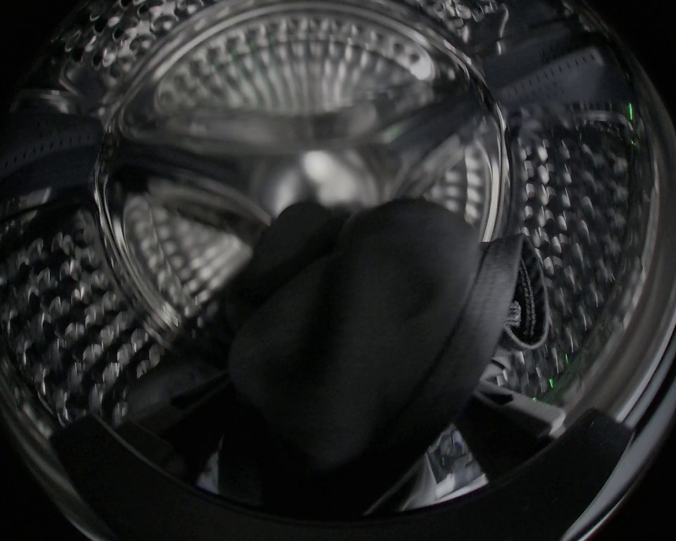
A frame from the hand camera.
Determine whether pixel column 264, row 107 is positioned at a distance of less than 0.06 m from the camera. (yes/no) No.
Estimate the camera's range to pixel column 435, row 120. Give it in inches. 5.0 in.
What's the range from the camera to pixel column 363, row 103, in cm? 10.7 cm.
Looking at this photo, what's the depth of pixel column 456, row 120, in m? 0.132 m.
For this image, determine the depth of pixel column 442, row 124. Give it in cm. 13.0 cm.
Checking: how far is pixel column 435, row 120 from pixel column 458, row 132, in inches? 1.6 in.
